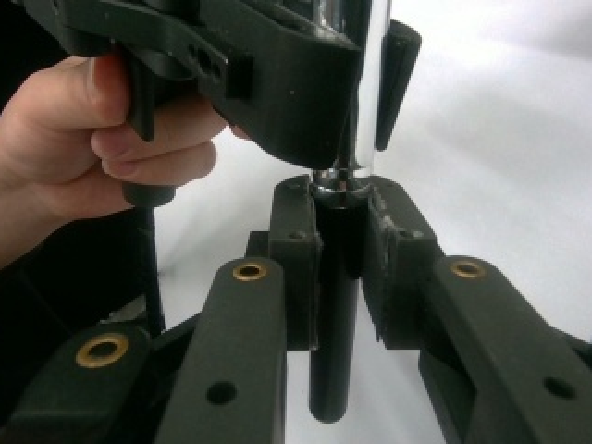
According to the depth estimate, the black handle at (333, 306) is 4.0 inches from the camera.
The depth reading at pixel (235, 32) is 3.1 inches.
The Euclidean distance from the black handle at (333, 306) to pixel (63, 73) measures 4.6 inches.
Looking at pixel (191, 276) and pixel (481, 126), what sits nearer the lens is pixel (481, 126).
